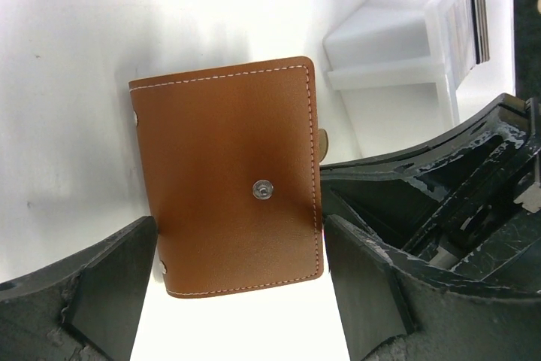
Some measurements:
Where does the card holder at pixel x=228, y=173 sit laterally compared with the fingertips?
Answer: The off-center distance of the card holder at pixel x=228, y=173 from the gripper centerline is 0.5 centimeters left.
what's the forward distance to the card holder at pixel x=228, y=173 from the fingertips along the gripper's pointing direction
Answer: Measured along the approach axis, the fingertips are short of the card holder at pixel x=228, y=173 by 1.2 centimeters.
